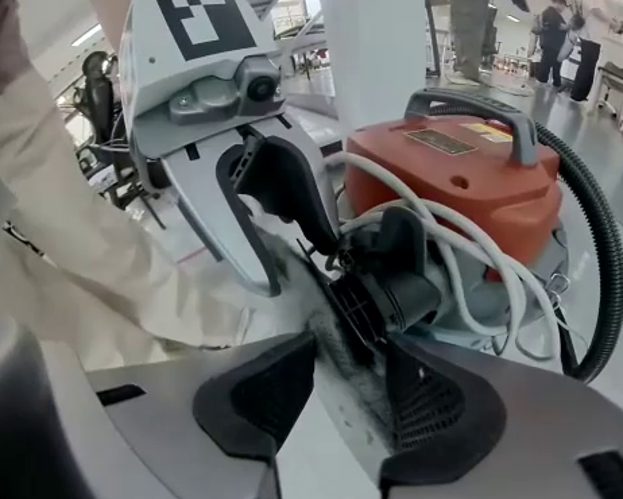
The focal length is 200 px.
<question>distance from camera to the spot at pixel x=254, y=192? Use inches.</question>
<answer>Maybe 6.9in.</answer>
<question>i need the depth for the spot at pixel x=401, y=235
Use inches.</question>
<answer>4.2in or so.</answer>
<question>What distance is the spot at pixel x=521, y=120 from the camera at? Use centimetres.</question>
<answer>8.2cm from the camera.</answer>
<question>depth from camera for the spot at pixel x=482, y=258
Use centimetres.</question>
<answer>9.0cm from the camera.</answer>
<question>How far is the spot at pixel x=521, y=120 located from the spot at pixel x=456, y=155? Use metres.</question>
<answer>Around 0.060m.</answer>
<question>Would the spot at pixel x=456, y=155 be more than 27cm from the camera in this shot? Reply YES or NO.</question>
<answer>NO.</answer>
